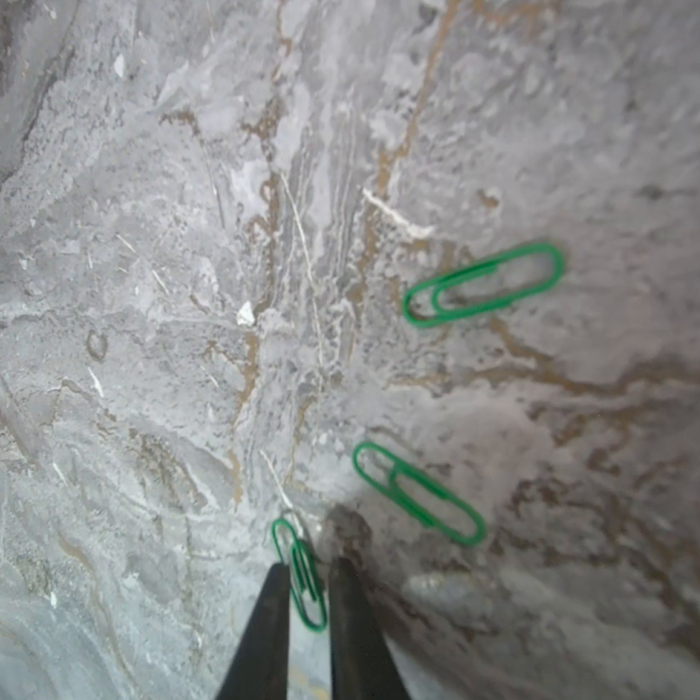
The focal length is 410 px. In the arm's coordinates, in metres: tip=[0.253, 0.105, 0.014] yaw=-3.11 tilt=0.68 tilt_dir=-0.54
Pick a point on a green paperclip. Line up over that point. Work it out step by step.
Green paperclip: pixel (303, 578)
Spot straight below the gripper: (331, 571)
Error right in the image ~ -0.008 m
Error up in the image ~ -0.005 m
Image right, in the arm's axes = (cos(yaw), sin(yaw)) = (cos(-3.11), sin(-3.11)) = (-1.000, -0.032)
Image up, in the arm's axes = (-sin(yaw), cos(yaw)) = (0.032, -1.000)
Move = error right * image right + error up * image up = -0.008 * (-1.000, -0.032) + (-0.005) * (0.032, -1.000) = (0.008, 0.005) m
New position = tip + move = (0.253, 0.105) + (0.008, 0.005) = (0.261, 0.110) m
Length of the move = sqrt(0.008**2 + 0.005**2) = 0.009 m
Already lined up (within 0.02 m)? 0.009 < 0.02, so yes
